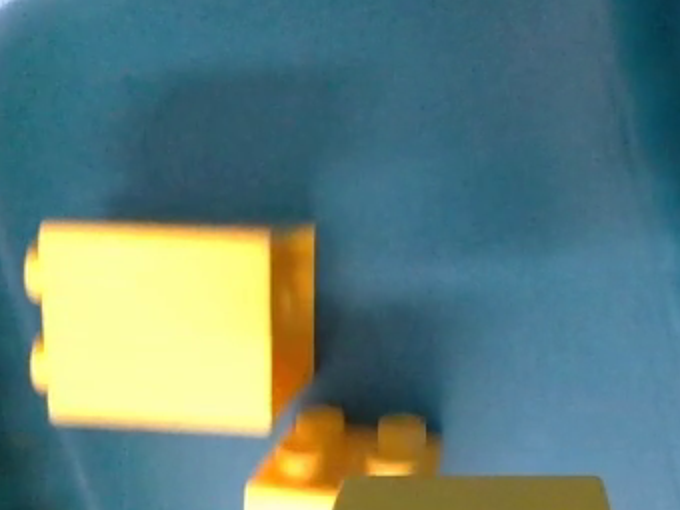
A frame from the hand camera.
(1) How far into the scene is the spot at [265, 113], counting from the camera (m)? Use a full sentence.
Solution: The spot at [265, 113] lies at roughly 0.157 metres from the camera.
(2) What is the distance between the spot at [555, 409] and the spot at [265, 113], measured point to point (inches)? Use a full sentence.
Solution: The direct distance between the spot at [555, 409] and the spot at [265, 113] works out to 3.2 inches.
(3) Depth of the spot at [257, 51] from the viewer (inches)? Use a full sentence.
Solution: The depth of the spot at [257, 51] is 6.1 inches.
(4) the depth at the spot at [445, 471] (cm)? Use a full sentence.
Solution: The spot at [445, 471] has a depth from the camera of 15.8 centimetres.
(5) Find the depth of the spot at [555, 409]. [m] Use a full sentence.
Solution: The spot at [555, 409] appears at a camera distance of 0.152 metres.
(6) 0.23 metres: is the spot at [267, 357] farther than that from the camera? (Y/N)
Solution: N
